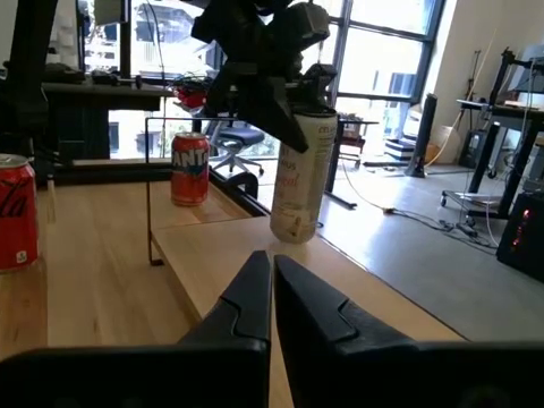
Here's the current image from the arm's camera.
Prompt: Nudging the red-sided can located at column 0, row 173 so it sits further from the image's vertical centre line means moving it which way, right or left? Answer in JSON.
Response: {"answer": "left"}

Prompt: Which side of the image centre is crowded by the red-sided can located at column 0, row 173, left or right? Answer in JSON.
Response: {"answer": "left"}

